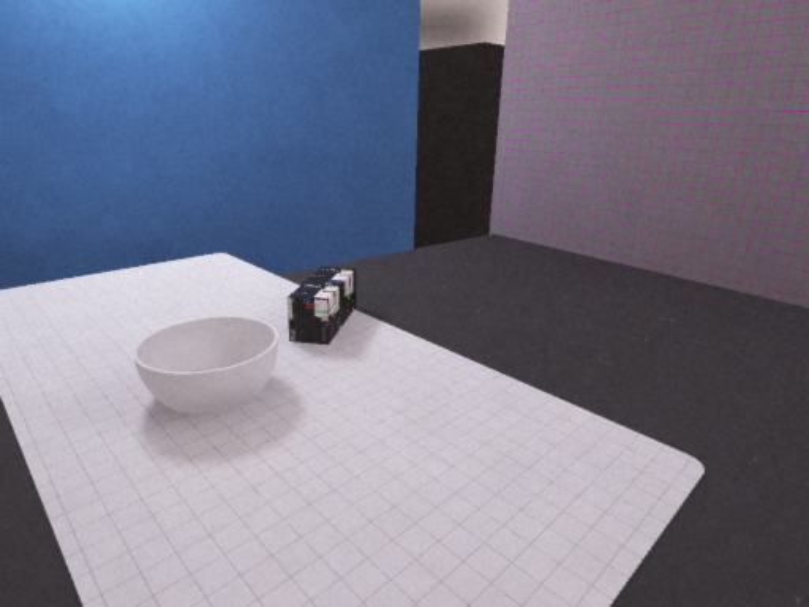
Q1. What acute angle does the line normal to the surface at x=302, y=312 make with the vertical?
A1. Approximately 90 deg.

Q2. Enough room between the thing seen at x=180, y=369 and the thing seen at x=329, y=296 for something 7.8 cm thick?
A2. No.

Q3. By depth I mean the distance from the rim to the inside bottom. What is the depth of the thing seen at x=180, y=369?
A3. Approximately 3.9 cm.

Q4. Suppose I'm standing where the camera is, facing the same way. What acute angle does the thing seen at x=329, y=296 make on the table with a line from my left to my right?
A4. Approximately 81 deg.

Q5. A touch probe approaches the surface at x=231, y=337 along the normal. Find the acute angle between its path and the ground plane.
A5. Approximately 15 deg.

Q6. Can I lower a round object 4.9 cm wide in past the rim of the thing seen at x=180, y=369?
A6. Yes.

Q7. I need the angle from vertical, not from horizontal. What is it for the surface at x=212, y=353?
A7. Approximately 29 deg.

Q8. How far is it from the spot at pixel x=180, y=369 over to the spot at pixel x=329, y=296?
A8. Approximately 14.2 cm.

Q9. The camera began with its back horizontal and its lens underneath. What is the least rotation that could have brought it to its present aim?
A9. Approximately 69 deg.

